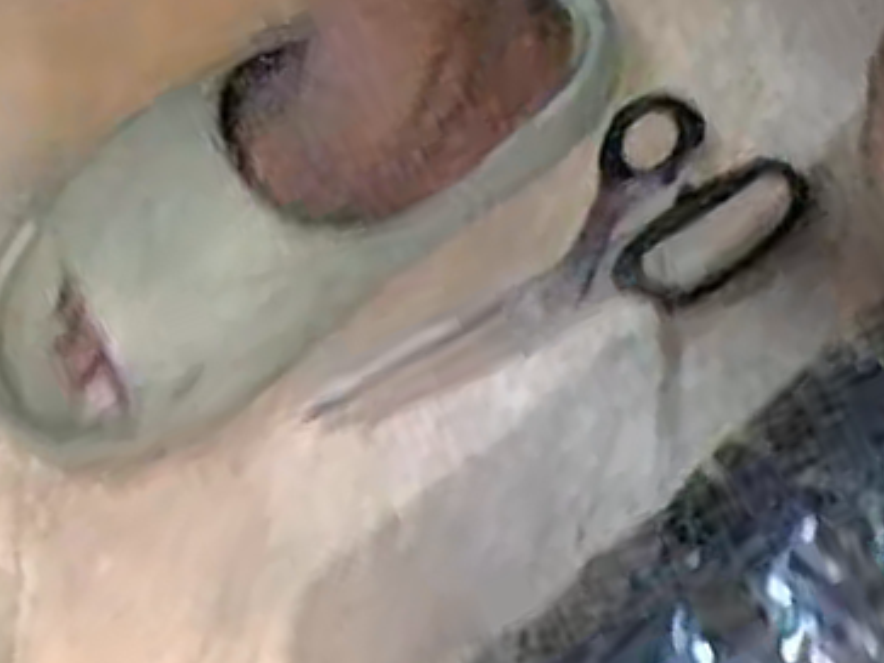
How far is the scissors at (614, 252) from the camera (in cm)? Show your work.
Opposite edges: (332, 429), (683, 97)
True span parallel to the image plane ≈ 19.8 cm
Apparent span = √((683 − 332)² + (429 − 97)²) = 483 px
Focal length ≈ 1780 px
Distance from the camera = focal length × true span / apparent span = 1780 × 19.8 / 483 = 73.0 cm
